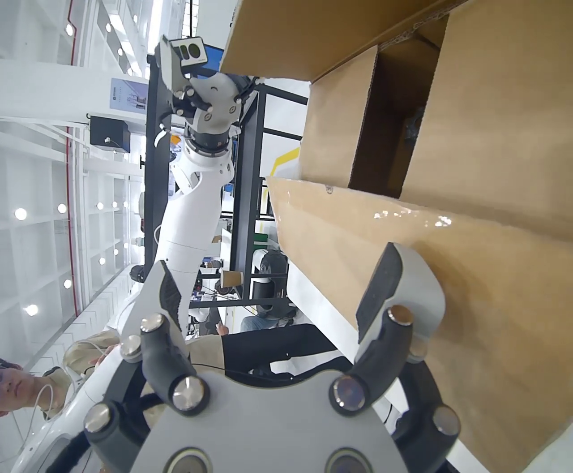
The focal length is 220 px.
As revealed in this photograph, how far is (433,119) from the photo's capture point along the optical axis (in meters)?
0.122

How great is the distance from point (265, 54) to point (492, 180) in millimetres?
212

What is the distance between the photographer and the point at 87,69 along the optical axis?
8.216ft

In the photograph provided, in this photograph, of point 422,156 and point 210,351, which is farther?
point 210,351

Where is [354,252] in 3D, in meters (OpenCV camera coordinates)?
(0.050, 0.012, 0.149)

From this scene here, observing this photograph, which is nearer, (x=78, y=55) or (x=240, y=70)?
(x=240, y=70)

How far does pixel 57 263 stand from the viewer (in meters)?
3.668

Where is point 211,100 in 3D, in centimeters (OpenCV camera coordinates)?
(-8.9, -16.7, 25.6)

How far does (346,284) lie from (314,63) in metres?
0.225

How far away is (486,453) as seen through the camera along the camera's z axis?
0.084 meters

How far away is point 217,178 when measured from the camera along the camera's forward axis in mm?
367

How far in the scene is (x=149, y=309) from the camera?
0.084m

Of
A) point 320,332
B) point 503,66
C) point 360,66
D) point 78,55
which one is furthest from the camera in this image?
point 78,55

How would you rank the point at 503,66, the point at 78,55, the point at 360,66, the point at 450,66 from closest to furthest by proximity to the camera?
the point at 503,66
the point at 450,66
the point at 360,66
the point at 78,55

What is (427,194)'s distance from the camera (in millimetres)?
127

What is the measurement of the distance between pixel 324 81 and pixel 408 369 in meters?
0.281

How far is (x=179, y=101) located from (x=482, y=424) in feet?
1.115

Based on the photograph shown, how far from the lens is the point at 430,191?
125 mm

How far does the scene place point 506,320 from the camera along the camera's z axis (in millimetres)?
69

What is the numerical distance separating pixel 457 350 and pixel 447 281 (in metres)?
0.029

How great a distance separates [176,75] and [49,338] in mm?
5083

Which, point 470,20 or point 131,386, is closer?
point 131,386

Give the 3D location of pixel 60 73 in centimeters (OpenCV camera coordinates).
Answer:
(-288.4, -212.1, 242.5)
